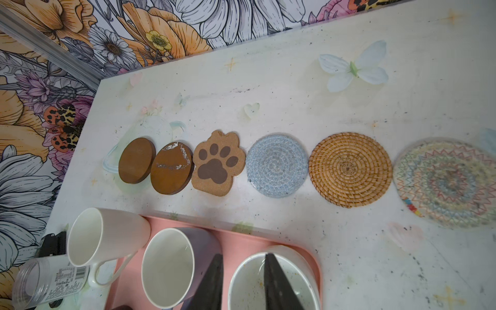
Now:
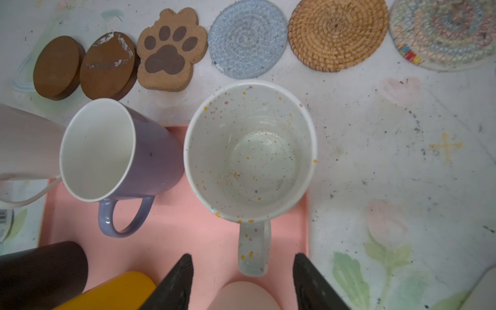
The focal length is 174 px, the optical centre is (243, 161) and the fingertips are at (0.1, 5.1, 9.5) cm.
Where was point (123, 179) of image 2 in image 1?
[186, 293]
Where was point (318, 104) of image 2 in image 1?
[332, 232]
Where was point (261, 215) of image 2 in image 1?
out of view
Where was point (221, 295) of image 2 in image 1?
out of view
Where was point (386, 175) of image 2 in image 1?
out of view
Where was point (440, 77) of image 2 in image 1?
[441, 232]
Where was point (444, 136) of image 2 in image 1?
[447, 289]
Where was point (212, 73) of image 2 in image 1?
[247, 187]
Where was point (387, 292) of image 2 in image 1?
out of view
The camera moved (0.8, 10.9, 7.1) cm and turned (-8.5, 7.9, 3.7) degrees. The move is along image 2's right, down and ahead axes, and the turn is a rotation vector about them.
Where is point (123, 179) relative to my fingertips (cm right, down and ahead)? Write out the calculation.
Same point in image 1: (186, 293)
Lens distortion: small, but non-square pixels can throw off triangulation
Estimated depth ≈ 14.2 cm
Right of the camera ≈ -9.8 cm
Down from the camera ≈ 1.3 cm
Offset = (right, down, depth) - fingertips = (-9.8, 1.3, 14.2) - (0.1, 5.1, 9.5) = (-9.9, -3.8, 4.7) cm
Between the fingers? no
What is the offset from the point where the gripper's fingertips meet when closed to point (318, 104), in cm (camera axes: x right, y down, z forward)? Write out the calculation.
Same point in image 1: (332, 232)
Lens distortion: small, but non-square pixels can throw off triangulation
Estimated depth ≈ 19.9 cm
Right of the camera ≈ 8.6 cm
Down from the camera ≈ -6.2 cm
Offset = (right, down, depth) - fingertips = (8.6, -6.2, 19.9) - (0.1, 5.1, 9.5) = (8.5, -11.3, 10.4) cm
Between the fingers? no
